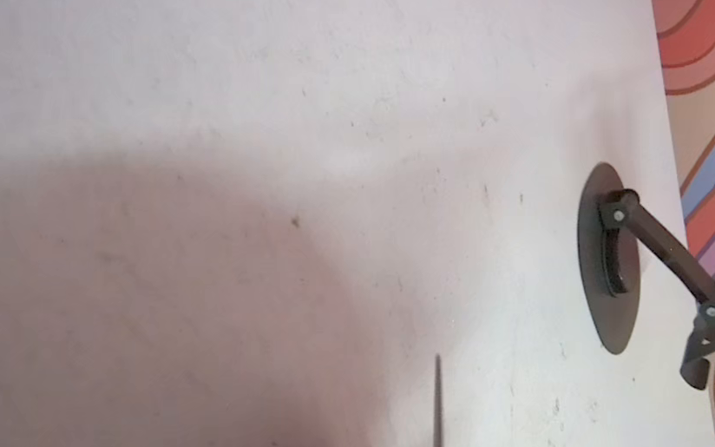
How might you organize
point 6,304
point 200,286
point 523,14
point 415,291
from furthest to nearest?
point 523,14
point 415,291
point 200,286
point 6,304

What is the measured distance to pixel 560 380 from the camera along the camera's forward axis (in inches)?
8.40

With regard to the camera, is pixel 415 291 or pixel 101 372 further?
pixel 415 291

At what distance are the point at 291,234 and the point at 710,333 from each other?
0.723 feet

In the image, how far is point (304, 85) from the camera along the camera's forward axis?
13.5 centimetres

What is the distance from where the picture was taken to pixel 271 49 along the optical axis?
129 mm

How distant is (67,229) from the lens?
0.093m

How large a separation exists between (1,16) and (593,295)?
0.225 m

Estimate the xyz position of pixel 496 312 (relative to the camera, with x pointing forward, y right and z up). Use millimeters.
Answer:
(183, 46, -27)

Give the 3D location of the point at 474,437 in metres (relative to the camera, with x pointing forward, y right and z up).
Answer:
(0.164, 0.035, -0.060)

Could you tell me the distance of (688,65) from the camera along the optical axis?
42.9cm

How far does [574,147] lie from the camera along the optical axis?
0.827 ft

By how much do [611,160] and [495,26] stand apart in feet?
0.378

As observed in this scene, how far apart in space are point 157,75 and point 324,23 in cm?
4.7

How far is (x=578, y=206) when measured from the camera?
9.72 inches

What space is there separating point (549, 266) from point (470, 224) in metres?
0.058

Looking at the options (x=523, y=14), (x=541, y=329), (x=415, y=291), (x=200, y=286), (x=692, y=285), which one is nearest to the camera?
(x=200, y=286)

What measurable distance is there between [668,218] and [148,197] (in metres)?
0.350

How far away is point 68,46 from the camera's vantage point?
9.9 cm

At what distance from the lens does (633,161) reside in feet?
1.041

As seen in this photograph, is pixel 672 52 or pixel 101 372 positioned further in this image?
pixel 672 52

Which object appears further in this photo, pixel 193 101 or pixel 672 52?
pixel 672 52

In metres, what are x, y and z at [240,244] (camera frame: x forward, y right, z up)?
(0.115, -0.021, -0.004)
